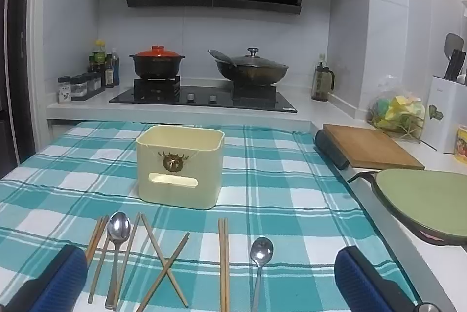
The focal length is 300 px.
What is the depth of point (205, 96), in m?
1.28
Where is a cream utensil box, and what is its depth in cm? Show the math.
Pixel: (180, 160)
Endpoints: (137, 164), (221, 169)
Size in the image = sqrt((221 - 137)^2 + (169 - 164)^2) = 84 px
Actual size ≈ 16.1 cm
Distance = focal length * actual size / size in the image = 300 * 16.1 / 84 = 57.5 cm
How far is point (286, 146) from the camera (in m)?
0.93
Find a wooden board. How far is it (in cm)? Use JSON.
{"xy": [370, 148], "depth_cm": 72.0}
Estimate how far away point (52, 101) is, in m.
1.11
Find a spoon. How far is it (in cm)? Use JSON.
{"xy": [262, 248], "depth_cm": 44.7}
